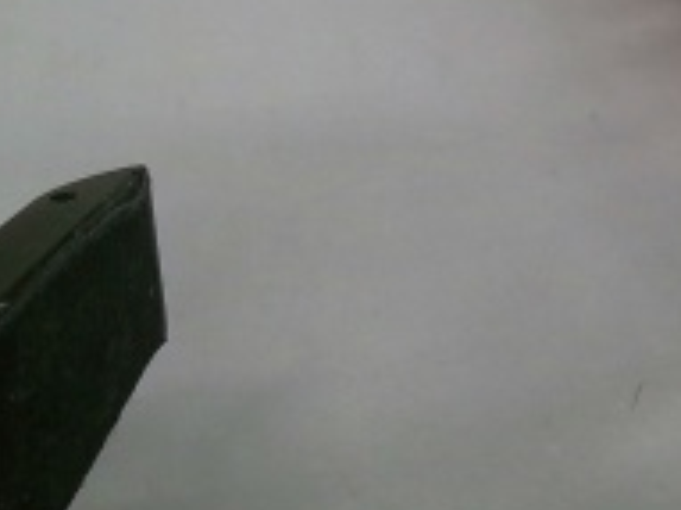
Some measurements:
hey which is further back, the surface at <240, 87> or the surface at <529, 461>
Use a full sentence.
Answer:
Checking the surface at <240, 87> against the surface at <529, 461>, the farther from the camera turns out to be the surface at <240, 87>.
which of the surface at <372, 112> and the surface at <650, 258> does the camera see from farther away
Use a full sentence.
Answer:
Ranking the surface at <372, 112> and the surface at <650, 258> by depth, the farther comes out as the surface at <372, 112>.
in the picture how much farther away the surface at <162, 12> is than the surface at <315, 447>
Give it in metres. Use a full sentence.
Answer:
The extra depth of the surface at <162, 12> over the surface at <315, 447> is 0.059 meters.
